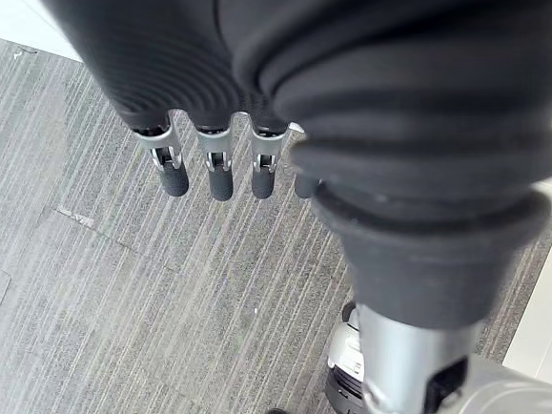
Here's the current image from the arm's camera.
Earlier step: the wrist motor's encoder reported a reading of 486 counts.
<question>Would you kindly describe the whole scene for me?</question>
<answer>A robotic hand with a ribbed black covering and metal-jointed fingers fills the upper part of the view, with its large, blurry thumb reaching down on the right. Below it is a grey floor with pale streaks. A white and dark piece of equipment is partly visible near the bottom.</answer>
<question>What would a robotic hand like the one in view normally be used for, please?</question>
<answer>It is normally used for grasping and handling objects.</answer>
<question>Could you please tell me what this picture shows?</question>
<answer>It shows a black and silver robotic hand seen up close above a grey, streaked floor.</answer>
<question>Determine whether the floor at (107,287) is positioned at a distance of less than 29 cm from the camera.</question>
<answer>no</answer>
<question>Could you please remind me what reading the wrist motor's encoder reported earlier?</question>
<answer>The wrist motor's encoder reported 486 counts.</answer>
